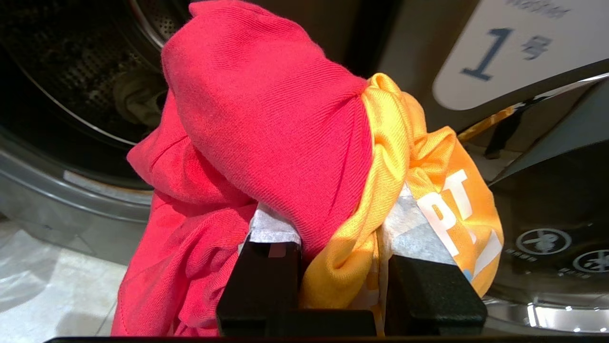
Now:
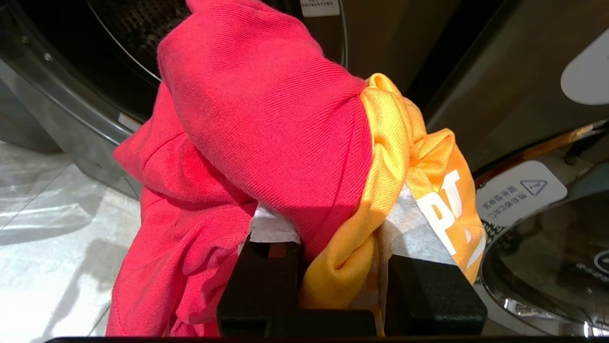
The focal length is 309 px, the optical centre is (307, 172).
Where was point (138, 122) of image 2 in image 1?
[84, 177]
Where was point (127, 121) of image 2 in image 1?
[73, 177]
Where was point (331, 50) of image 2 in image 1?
hidden
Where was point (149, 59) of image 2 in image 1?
[93, 113]
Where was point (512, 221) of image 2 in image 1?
hidden
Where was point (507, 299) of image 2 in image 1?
hidden
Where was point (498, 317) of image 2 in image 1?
hidden
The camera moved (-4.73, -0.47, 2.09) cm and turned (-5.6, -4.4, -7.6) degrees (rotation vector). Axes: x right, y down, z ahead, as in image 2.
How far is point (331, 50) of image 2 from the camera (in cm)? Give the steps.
Same point in image 1: hidden, so can't triangulate
Depth by eye: about 31.9 cm
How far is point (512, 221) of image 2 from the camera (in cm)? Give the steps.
Same point in image 1: hidden, so can't triangulate
Depth by eye: about 30.3 cm
